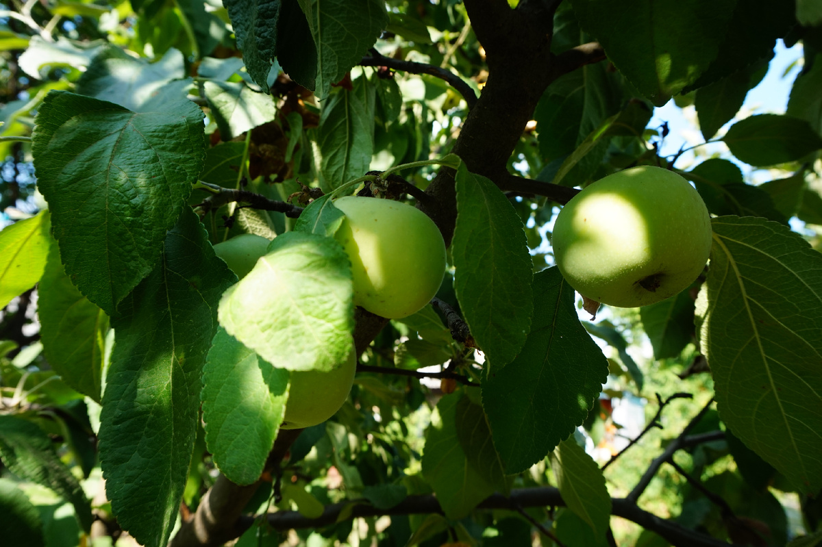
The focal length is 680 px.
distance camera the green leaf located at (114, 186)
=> Depth: 27.1cm.
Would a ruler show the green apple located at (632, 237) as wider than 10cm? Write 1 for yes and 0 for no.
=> 0
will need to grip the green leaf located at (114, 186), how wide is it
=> Around 6.1cm across.
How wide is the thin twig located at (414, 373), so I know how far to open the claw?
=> 0.4cm
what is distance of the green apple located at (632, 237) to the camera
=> About 28.1cm.
